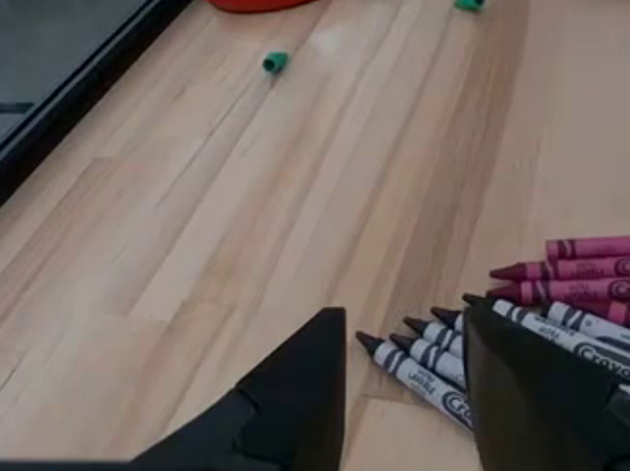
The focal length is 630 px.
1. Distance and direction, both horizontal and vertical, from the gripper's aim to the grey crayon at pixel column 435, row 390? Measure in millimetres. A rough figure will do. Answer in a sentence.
Before approaching the grey crayon at pixel column 435, row 390, the arm must first move 15mm right and 66mm down.
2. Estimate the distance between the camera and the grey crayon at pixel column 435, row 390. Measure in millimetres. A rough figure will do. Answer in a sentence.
From the viewpoint of this photo, the grey crayon at pixel column 435, row 390 is 209mm away.
